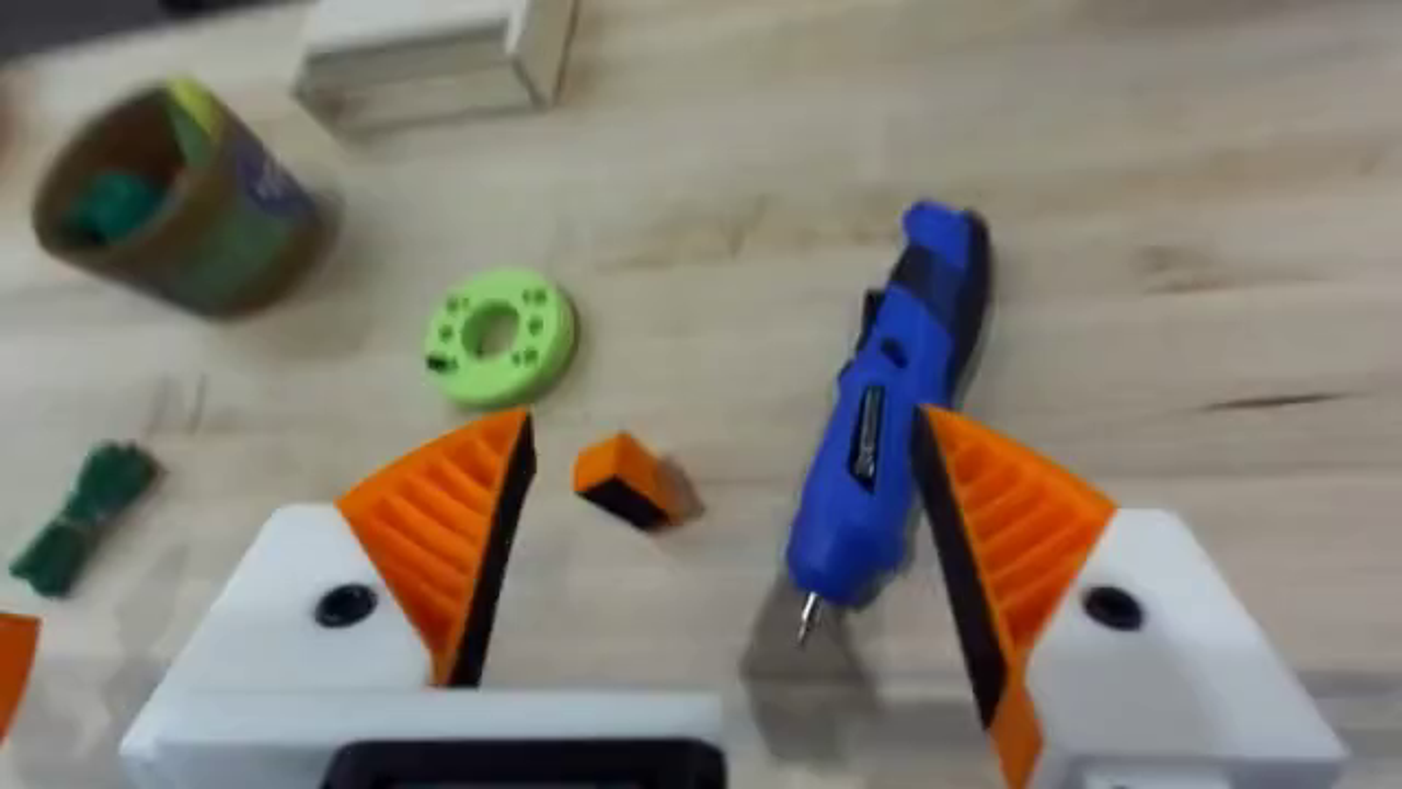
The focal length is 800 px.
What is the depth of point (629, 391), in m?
0.44
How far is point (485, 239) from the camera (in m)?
0.52
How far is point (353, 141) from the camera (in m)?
0.59
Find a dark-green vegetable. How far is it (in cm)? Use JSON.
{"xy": [84, 509], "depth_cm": 48.9}
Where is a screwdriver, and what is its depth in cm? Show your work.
Position in the image: (888, 428)
Edges: (827, 603), (958, 212)
Span in pixels = sqrt((958 - 827)^2 + (603 - 212)^2) = 412 px
Actual span: about 19.6 cm
Depth = focal length * actual span / span in pixels = 800 * 19.6 / 412 = 38.1 cm
